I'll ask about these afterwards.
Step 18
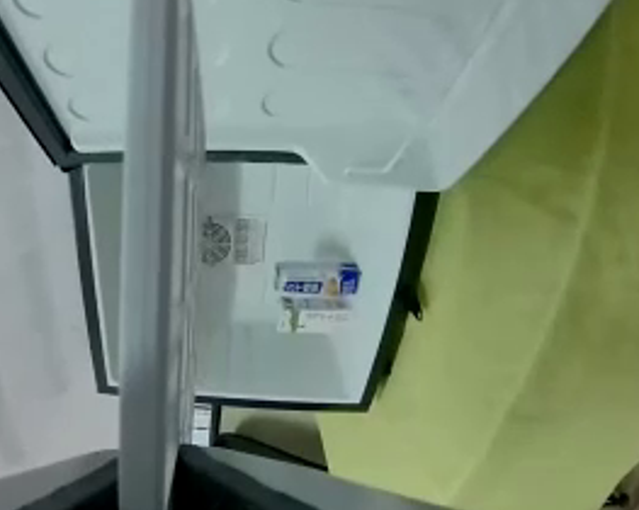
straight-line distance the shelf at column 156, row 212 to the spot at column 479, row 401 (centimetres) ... 43.3
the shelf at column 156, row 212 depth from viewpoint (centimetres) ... 6.8
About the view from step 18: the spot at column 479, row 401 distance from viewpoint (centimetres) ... 40.7
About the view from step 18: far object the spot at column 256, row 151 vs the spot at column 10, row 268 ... spot at column 10, row 268
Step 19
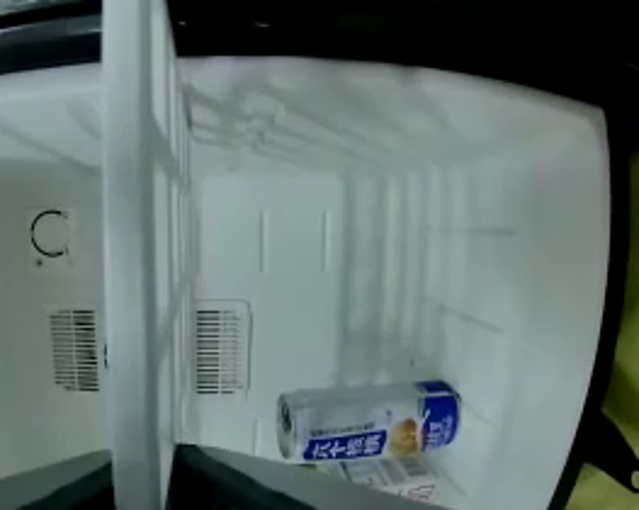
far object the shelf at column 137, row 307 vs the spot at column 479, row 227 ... spot at column 479, row 227
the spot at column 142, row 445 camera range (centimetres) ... 6.7
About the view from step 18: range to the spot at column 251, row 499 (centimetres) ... 7.3
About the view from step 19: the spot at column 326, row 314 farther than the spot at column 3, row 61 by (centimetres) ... 28.0
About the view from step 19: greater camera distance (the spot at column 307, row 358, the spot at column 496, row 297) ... spot at column 307, row 358
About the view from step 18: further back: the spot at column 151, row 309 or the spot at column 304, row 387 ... spot at column 304, row 387
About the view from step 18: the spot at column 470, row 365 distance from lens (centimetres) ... 43.4
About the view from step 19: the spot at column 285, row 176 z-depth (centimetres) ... 34.3
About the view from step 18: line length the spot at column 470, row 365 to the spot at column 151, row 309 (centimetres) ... 43.6
